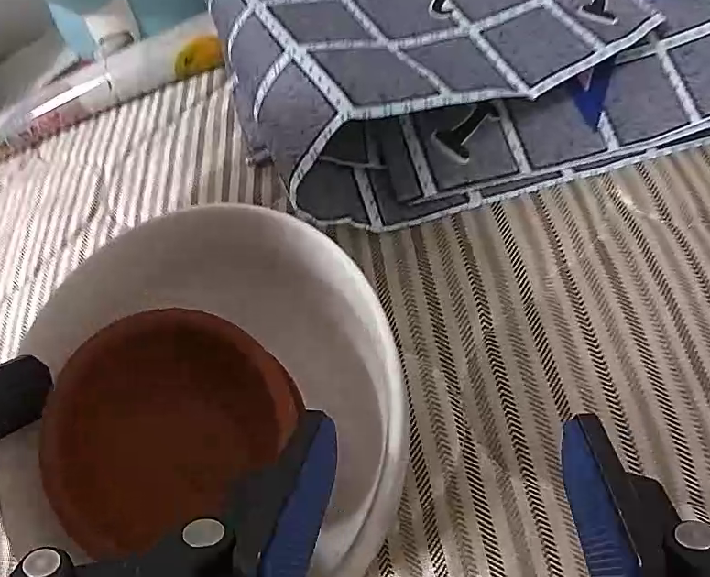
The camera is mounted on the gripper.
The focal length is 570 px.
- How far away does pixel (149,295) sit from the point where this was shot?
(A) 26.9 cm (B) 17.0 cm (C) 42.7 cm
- B
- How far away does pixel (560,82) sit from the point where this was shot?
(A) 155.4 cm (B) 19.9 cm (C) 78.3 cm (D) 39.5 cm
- B
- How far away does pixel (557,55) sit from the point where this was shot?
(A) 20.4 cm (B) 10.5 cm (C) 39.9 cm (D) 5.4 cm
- A
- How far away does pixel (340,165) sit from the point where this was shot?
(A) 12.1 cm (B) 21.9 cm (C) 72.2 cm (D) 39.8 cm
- B
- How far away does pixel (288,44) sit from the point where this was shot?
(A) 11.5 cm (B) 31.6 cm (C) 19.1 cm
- C
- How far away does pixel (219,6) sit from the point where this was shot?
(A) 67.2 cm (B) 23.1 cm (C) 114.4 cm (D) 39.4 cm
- B
